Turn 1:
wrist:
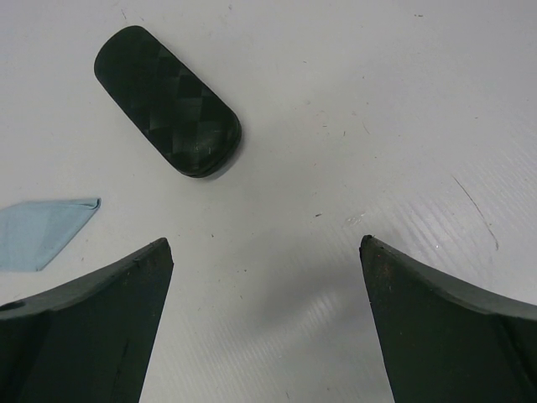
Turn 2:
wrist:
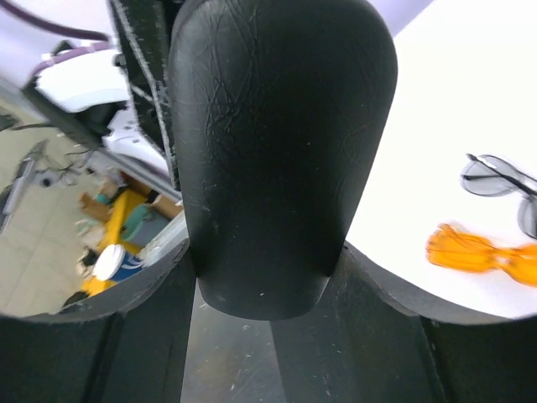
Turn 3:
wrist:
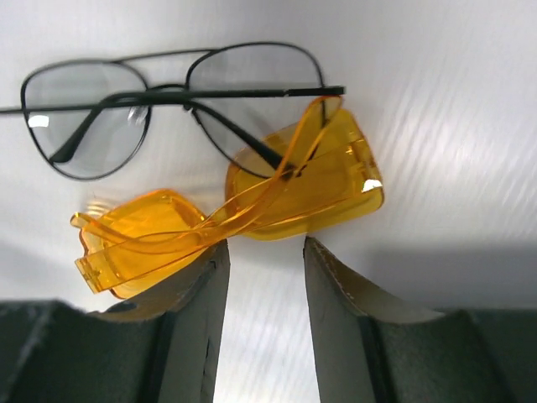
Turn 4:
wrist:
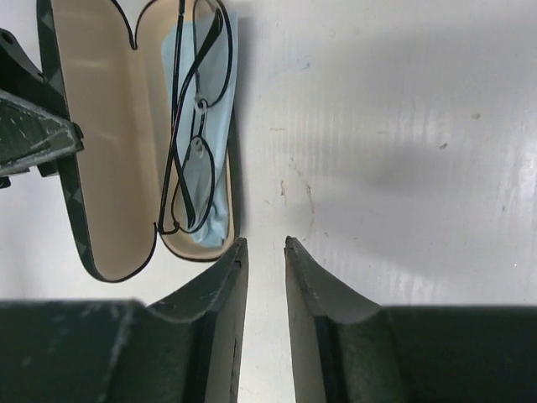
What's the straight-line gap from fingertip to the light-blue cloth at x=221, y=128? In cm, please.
7.9 centimetres

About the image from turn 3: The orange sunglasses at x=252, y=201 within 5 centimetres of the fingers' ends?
yep

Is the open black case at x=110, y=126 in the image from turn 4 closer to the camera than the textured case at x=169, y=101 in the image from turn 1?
yep

